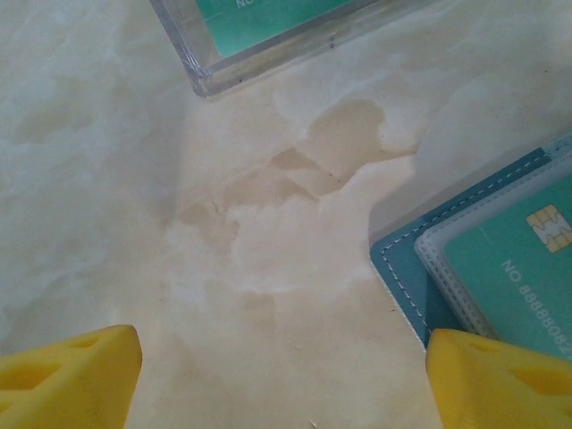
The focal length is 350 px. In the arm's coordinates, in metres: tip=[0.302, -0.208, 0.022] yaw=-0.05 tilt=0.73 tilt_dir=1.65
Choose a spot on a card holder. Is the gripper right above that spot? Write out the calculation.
Card holder: pixel (402, 273)
Spot straight below the gripper: (287, 342)
Offset right in the picture ≈ 0.033 m
Offset up in the picture ≈ 0.020 m
Picture right, in the arm's axes = (cos(yaw), sin(yaw)) = (cos(-0.05), sin(-0.05)) = (0.999, -0.050)
Picture up, in the arm's axes = (-sin(yaw), cos(yaw)) = (0.050, 0.999)
Move = offset right × picture right + offset up × picture up = 0.033 × (0.999, -0.050) + 0.020 × (0.050, 0.999) = (0.034, 0.018) m
Target = tip + move = (0.302, -0.208) + (0.034, 0.018) = (0.336, -0.190) m
Length of the move = √(0.034² + 0.018²) = 0.038 m
Lined up (within 0.02 m)? 0.038 ≥ 0.02, so no
